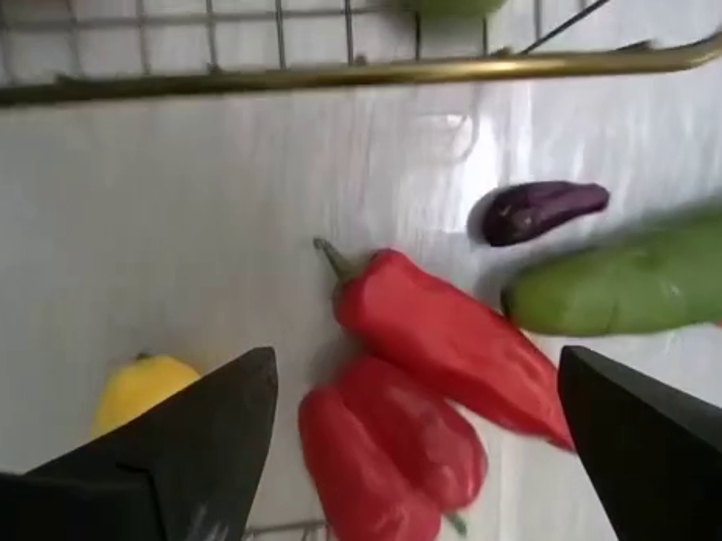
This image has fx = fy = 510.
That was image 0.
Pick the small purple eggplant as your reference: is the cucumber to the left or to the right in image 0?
Right
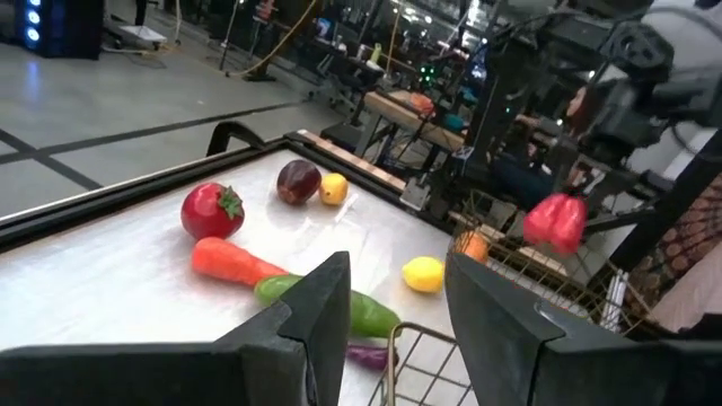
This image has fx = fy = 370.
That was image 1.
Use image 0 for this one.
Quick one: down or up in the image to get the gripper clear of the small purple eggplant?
Down
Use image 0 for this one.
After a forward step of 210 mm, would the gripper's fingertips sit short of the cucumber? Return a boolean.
False
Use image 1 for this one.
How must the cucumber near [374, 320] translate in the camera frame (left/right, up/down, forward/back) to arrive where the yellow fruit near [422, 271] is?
73 mm to the right, then 27 mm up, then 143 mm forward
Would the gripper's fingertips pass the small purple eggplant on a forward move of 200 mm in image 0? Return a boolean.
True
